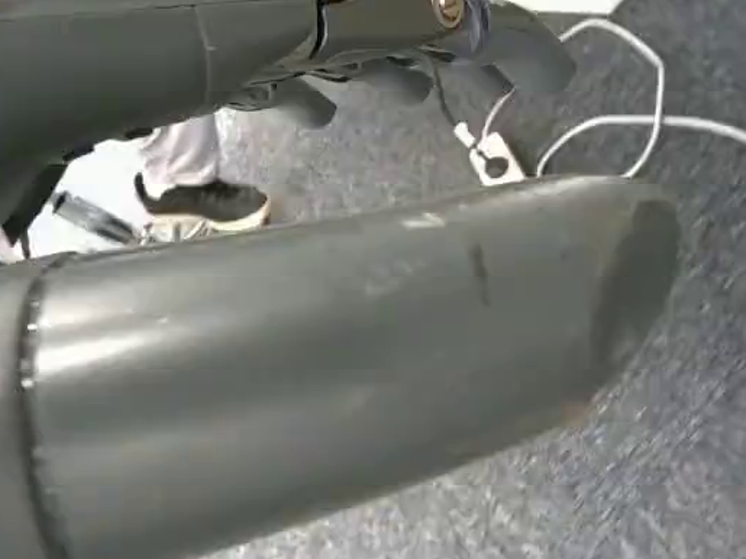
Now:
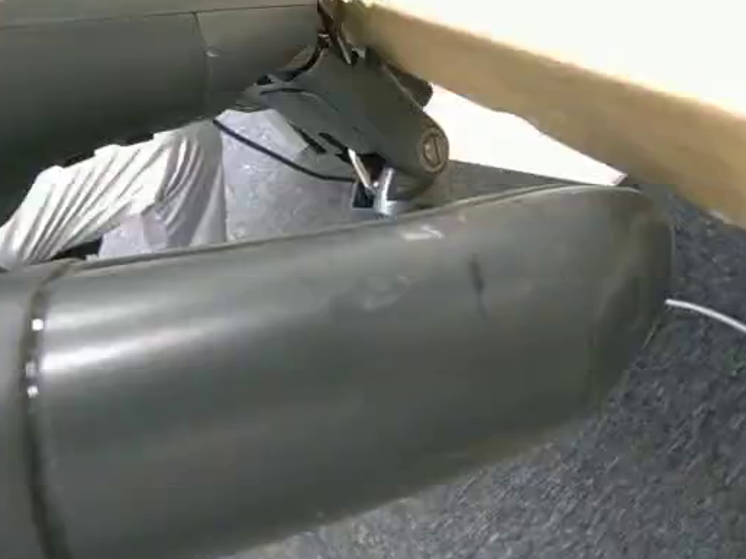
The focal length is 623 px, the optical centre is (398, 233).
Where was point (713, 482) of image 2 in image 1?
[712, 289]
